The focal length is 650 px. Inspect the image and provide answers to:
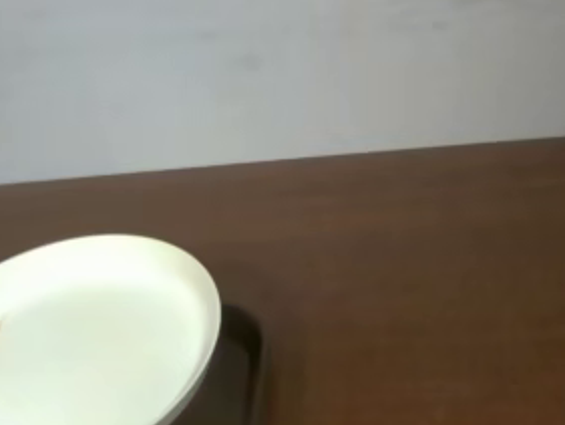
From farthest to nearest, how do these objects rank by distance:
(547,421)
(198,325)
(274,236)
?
1. (274,236)
2. (198,325)
3. (547,421)

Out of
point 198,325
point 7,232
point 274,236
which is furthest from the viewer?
point 7,232

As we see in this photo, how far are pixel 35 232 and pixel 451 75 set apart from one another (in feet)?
1.267

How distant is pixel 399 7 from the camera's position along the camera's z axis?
553mm

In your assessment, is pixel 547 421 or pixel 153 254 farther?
pixel 153 254

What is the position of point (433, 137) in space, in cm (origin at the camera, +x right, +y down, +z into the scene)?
(14.1, -6.9, 60.6)

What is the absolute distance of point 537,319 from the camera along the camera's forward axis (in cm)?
37.6

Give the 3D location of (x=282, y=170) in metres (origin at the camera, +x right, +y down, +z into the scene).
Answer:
(0.001, -0.039, 0.610)

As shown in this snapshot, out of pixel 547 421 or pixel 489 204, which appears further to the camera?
pixel 489 204

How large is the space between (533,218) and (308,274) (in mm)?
174

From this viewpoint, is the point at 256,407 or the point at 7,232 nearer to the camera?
the point at 256,407

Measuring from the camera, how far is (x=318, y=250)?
1.556ft

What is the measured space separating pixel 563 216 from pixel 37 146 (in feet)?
1.574

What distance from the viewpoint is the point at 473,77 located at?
1.892ft

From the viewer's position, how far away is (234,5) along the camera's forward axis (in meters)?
0.564

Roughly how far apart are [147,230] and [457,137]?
293 millimetres

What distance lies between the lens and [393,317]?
0.396 meters

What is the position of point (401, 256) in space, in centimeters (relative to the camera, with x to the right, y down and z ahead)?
(8.3, 3.1, 45.5)

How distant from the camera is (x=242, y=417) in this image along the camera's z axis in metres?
0.337

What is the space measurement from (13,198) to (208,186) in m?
0.194

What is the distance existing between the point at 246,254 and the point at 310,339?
115mm

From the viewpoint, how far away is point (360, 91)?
0.590 metres

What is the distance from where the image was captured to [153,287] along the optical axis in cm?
41.4
